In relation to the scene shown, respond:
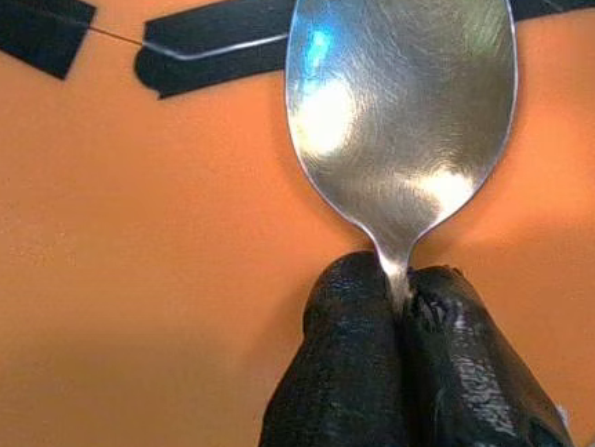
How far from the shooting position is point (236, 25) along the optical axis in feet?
0.342

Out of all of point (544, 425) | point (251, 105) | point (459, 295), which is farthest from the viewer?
point (251, 105)

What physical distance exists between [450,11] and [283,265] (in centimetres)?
5.3

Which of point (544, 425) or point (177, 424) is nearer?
point (544, 425)

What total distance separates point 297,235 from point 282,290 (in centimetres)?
1.1

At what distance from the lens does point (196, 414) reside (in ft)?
0.357

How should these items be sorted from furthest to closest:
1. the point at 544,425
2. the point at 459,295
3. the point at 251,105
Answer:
the point at 251,105, the point at 459,295, the point at 544,425

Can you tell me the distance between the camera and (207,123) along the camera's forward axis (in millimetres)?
106

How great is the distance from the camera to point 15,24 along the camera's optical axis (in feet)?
0.371

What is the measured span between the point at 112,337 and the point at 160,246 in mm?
20

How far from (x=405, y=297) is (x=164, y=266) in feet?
0.150

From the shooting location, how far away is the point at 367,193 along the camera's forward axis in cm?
9.7

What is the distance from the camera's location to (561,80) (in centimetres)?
9.8

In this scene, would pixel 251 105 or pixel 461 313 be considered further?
pixel 251 105

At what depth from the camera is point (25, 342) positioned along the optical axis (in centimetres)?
11.2

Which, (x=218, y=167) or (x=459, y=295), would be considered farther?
(x=218, y=167)

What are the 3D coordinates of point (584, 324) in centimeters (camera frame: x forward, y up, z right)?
(10.1, -1.9, 5.4)

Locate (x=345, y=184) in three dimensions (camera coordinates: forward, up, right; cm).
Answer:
(9.8, 0.7, 0.9)

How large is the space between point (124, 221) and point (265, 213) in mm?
27

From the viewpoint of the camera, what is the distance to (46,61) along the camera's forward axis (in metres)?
0.113

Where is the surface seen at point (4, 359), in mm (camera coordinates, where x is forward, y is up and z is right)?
(112, -26, -56)

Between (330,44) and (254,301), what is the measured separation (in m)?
0.048

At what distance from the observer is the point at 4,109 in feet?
0.372
